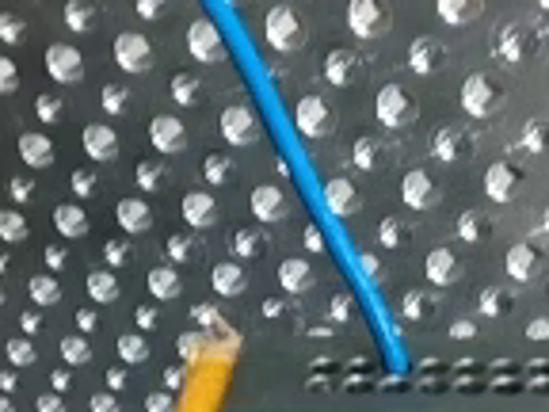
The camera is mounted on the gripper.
> In terms of distance from the camera, does pixel (104, 291) exceed pixel (341, 1)? Yes or no?
Yes.
> Is it more than 20 cm from the camera to pixel (9, 146)? Yes or no?
Yes.
> Guess how far pixel (482, 188) is from the lens.
~24.8 cm.
> Report the depth value at pixel (249, 135).
~27.2 cm.
